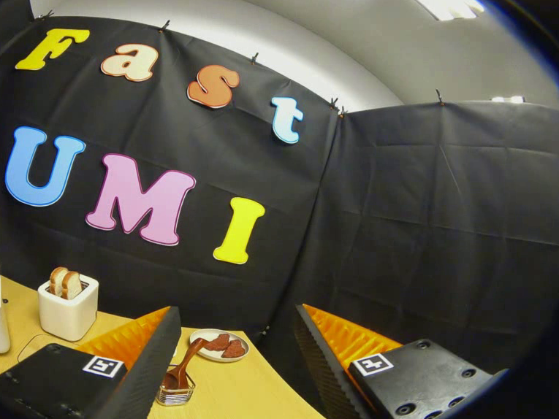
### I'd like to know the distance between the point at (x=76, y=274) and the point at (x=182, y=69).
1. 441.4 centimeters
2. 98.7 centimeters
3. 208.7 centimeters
2

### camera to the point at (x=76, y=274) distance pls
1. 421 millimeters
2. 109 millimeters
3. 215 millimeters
1

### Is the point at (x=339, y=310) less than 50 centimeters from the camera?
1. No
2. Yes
1

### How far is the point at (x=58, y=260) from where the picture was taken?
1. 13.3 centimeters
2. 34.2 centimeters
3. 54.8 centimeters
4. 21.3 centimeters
3

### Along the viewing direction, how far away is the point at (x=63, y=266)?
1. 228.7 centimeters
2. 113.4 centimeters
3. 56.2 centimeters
3

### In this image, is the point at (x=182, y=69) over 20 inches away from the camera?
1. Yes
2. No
1

